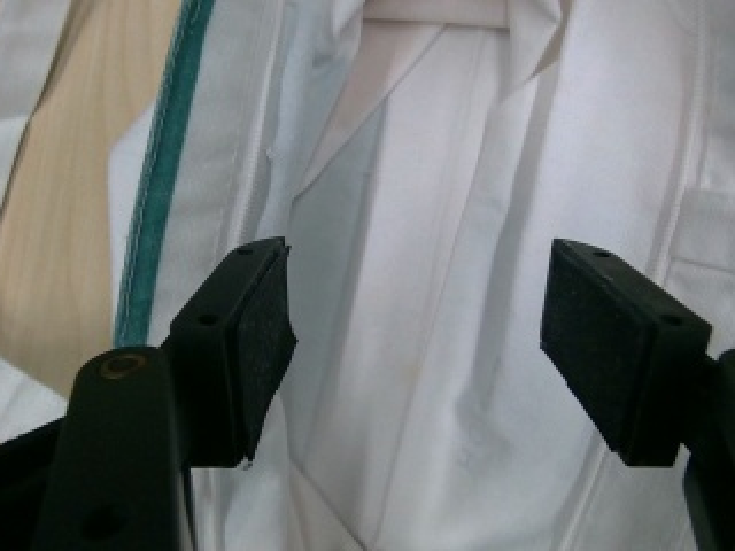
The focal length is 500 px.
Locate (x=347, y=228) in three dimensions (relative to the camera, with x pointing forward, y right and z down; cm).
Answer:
(21.6, -0.8, -2.0)

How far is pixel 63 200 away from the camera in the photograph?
243 mm

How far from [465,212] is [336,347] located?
79 mm

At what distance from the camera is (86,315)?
240 mm

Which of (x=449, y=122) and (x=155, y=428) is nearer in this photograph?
(x=155, y=428)

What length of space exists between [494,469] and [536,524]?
2.5 cm

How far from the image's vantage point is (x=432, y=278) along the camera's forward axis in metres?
0.208

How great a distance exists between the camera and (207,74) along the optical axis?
147 millimetres

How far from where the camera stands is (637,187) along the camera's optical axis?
16.8 cm

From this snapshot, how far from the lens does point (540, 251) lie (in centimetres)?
17.4

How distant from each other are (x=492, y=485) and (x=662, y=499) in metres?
0.057

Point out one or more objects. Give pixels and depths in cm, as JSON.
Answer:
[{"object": "white fabric", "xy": [451, 173], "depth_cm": 20.7}]

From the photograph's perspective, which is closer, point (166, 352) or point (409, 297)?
point (166, 352)

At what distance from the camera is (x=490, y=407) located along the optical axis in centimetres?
18.3

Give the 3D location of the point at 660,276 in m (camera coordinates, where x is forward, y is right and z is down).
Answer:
(0.164, 0.099, 0.000)

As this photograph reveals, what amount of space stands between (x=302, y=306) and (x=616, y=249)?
12.7 centimetres

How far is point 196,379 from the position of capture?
0.252 feet

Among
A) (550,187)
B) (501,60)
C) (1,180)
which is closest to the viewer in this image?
(550,187)
